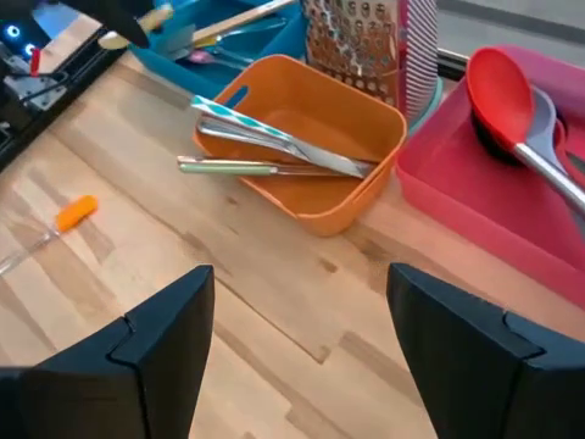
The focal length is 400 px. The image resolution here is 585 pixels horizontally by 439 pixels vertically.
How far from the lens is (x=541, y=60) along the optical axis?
402 millimetres

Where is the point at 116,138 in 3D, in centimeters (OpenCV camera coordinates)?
(-26.0, -12.0, 57.1)

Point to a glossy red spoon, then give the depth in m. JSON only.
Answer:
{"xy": [517, 104], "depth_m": 0.394}

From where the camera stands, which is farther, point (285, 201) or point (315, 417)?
point (285, 201)

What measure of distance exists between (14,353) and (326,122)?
0.460 m

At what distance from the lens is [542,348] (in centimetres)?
6.6

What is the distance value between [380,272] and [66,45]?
0.667 m

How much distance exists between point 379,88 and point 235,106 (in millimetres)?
167

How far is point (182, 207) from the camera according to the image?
490 mm

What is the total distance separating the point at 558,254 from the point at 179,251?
386mm

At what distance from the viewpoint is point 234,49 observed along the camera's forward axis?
59.4 centimetres

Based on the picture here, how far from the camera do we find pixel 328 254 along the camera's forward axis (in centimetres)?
42.3

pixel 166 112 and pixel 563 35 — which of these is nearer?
pixel 166 112

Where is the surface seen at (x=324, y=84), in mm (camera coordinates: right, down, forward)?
(35, -148, 436)

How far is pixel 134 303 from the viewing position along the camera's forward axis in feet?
1.459

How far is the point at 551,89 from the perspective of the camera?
0.409 metres

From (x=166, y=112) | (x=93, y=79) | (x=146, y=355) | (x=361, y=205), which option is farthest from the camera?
(x=93, y=79)

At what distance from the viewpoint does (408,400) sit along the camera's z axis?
34.9 cm
